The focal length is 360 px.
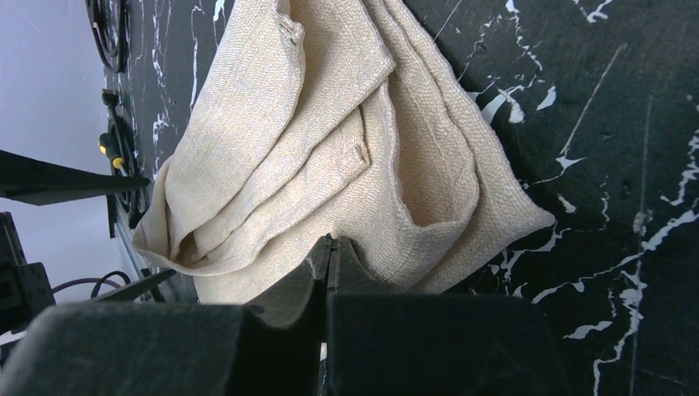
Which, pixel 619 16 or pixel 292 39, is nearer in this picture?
pixel 619 16

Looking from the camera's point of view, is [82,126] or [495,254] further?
[82,126]

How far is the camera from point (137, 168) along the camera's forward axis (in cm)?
43.4

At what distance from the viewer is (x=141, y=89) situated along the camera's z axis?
0.367 meters

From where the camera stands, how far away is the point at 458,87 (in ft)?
0.331

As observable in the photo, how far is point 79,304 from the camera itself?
0.033m

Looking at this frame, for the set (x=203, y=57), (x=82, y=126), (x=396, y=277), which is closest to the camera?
(x=396, y=277)

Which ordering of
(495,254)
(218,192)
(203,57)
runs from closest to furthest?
(495,254), (218,192), (203,57)

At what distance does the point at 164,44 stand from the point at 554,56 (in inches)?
12.06

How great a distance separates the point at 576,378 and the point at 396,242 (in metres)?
0.060

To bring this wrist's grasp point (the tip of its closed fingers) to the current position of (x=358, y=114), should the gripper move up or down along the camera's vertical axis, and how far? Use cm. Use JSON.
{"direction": "up", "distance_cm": 4.9}

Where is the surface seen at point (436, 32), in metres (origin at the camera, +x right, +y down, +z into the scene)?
(0.026, -0.051, 0.108)

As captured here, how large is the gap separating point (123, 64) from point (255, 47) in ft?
1.167

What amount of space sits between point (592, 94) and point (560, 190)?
0.023m

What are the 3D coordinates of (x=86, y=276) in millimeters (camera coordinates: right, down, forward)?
(-487, 139, 655)

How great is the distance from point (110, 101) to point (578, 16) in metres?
0.526

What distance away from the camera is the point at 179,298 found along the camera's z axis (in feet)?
1.239

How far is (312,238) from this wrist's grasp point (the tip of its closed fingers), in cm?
1.6

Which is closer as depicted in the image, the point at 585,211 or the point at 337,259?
the point at 585,211

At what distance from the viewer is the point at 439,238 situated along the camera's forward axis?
104mm

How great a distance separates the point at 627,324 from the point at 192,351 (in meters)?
0.095

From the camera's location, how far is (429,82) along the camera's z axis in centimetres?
10.6

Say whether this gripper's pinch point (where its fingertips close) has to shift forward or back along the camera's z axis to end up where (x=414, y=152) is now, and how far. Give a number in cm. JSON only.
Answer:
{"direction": "back", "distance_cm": 3.6}

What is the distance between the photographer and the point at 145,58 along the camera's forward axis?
0.340 m

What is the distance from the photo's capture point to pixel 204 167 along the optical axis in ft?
0.680

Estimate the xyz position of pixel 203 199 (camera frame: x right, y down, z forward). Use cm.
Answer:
(-9.0, -0.1, 21.9)

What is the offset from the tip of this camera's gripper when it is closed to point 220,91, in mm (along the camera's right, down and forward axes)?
(-56, -72, 25)
